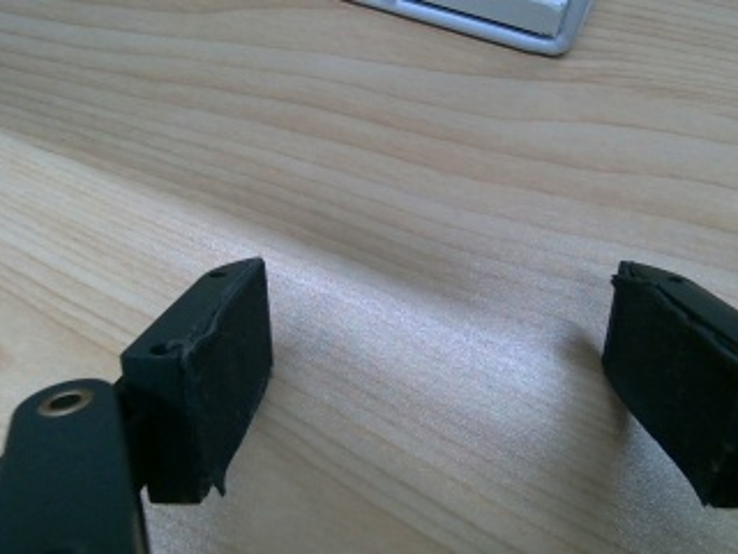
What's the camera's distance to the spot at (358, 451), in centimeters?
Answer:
It's about 9.7 centimeters away.
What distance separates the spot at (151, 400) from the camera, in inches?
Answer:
Roughly 2.6 inches.
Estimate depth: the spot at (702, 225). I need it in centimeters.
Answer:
I'd say 11.7 centimeters.
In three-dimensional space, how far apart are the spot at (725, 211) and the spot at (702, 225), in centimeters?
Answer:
They're about 0.8 centimeters apart.
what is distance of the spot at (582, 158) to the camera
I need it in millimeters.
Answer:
128 millimeters or so.
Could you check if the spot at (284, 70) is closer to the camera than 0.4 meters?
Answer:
Yes
